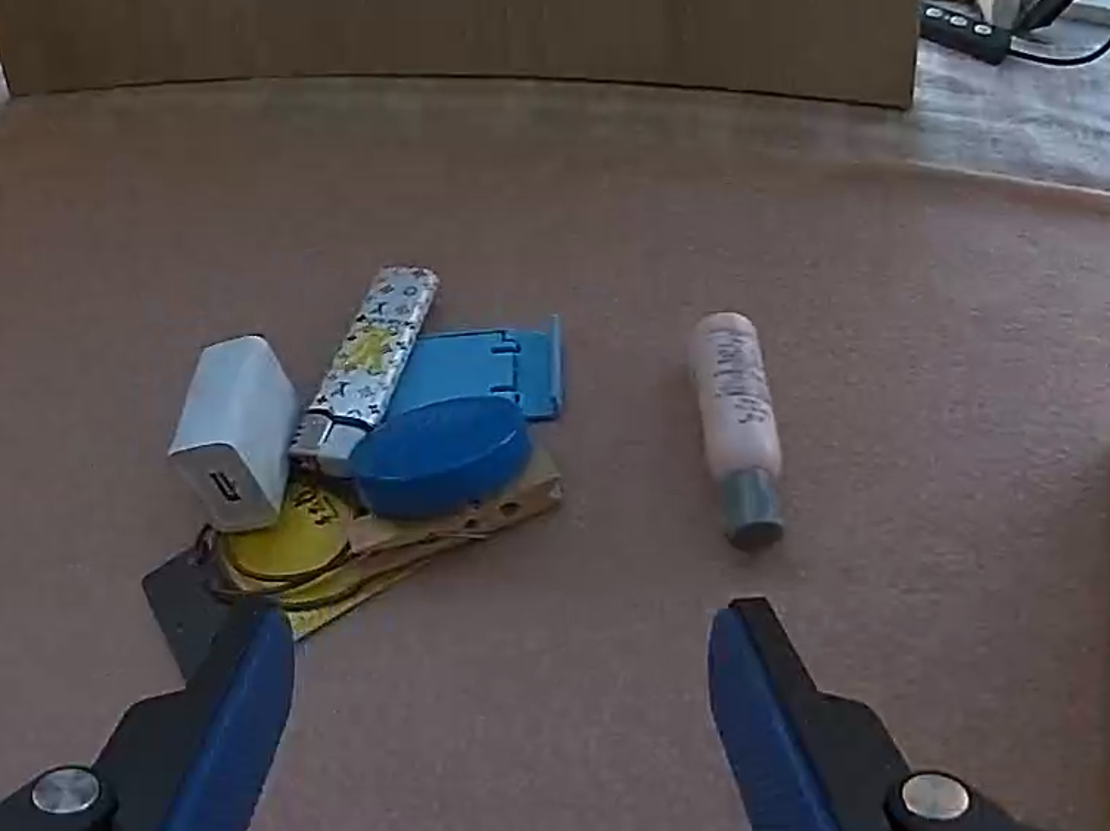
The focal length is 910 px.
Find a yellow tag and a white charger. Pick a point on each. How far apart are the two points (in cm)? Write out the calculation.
Yellow tag: at (291, 547), depth ≈ 25.2 cm
White charger: at (232, 432), depth ≈ 23.8 cm
Offset in the image plane ≈ 3.6 cm
Depth offset = 25.2 - 23.8 = 1.4 cm
Straight-line distance = sqrt(offset in the image plane^2 + depth offset^2) = sqrt(3.6^2 + 1.4^2) = 3.9 cm
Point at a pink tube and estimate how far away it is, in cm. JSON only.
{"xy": [733, 425], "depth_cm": 23.9}
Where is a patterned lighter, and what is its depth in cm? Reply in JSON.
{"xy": [379, 366], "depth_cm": 27.8}
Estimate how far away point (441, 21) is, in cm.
41.5
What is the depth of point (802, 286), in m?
0.294
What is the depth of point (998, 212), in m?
0.304
